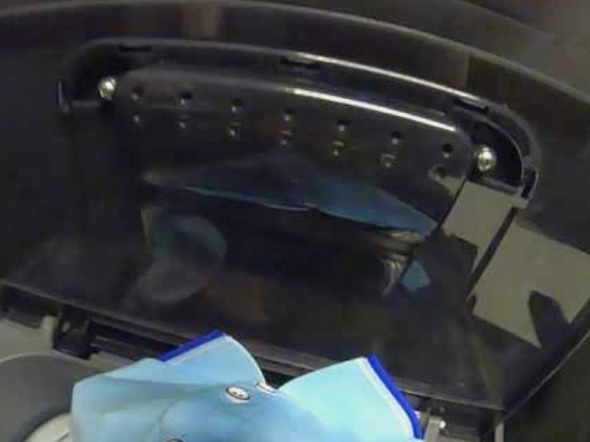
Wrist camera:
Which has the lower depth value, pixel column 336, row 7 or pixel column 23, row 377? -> pixel column 23, row 377
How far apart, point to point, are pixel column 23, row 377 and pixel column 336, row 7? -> approximately 0.625 m
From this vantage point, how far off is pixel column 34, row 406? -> approximately 0.283 m
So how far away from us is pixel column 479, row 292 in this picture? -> approximately 0.278 m
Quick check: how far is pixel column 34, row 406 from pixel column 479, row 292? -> approximately 0.348 m
